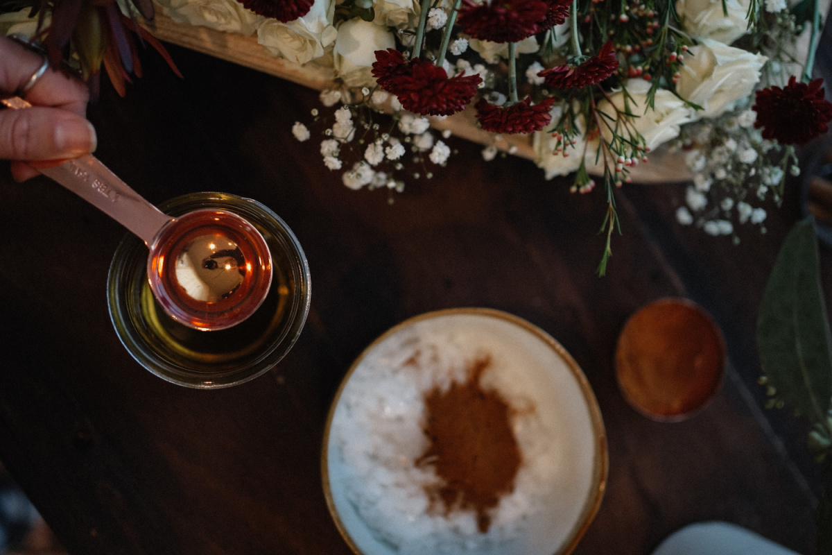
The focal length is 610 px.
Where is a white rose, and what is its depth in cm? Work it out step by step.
Pixel: (652, 117)
Edges: (603, 100), (690, 121)
Apparent span = sqrt((690 - 603)^2 + (121 - 100)^2) = 89 px
Physical span ≈ 4.2 cm
Depth = focal length * physical span / apparent span = 610 * 4.2 / 89 = 28.8 cm
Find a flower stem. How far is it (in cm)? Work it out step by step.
Pixel: (512, 73)
Edges: (512, 42), (512, 103)
Apparent span = 103 - 42 = 61 px
Physical span ≈ 2.5 cm
Depth = focal length * physical span / apparent span = 610 * 2.5 / 61 = 25.0 cm
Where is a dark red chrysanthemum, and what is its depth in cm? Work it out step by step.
Pixel: (423, 84)
Edges: (373, 66), (470, 100)
Apparent span = sqrt((470 - 373)^2 + (100 - 66)^2) = 103 px
Physical span ≈ 3.9 cm
Depth = focal length * physical span / apparent span = 610 * 3.9 / 103 = 23.1 cm
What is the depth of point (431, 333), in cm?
33.7
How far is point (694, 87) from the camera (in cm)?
28.5
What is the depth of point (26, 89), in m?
0.26
